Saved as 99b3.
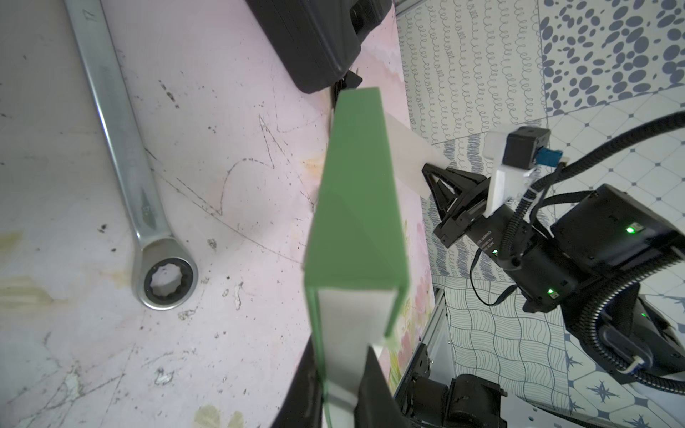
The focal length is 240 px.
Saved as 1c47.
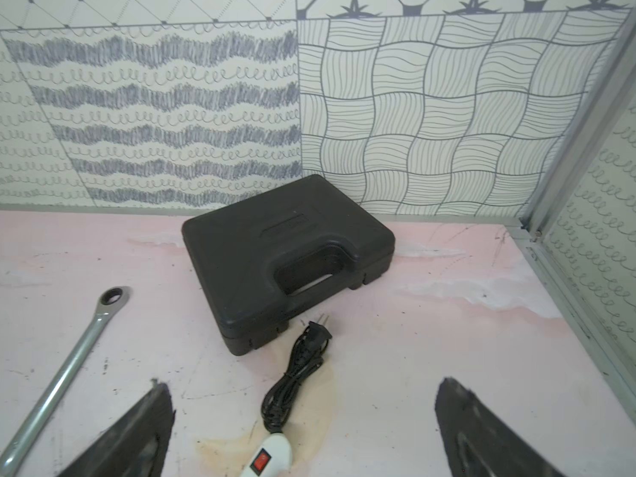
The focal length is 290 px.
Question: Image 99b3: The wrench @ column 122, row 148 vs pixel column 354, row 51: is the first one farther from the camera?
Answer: No.

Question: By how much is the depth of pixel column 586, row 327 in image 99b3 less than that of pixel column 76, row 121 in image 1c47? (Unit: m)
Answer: 0.198 m.

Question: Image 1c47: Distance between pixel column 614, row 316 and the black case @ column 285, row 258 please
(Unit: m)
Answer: About 0.421 m.

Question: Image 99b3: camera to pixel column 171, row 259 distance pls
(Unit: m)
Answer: About 0.160 m.

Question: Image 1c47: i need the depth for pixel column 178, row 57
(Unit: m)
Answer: About 0.377 m.

